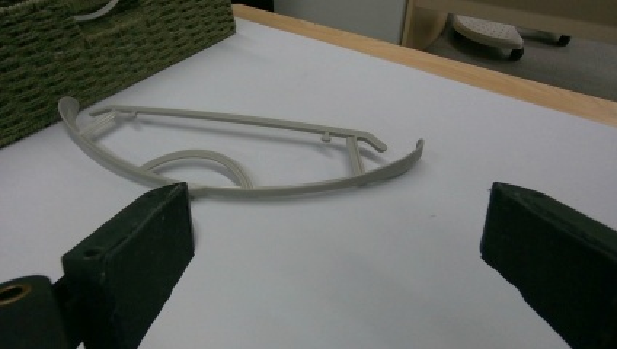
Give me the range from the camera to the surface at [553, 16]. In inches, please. roughly 42.9 inches
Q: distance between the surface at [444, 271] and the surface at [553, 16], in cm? roughly 129.8 centimeters
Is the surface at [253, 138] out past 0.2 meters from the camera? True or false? true
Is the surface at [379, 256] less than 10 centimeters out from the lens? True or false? false
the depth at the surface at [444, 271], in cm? roughly 23.2 centimeters
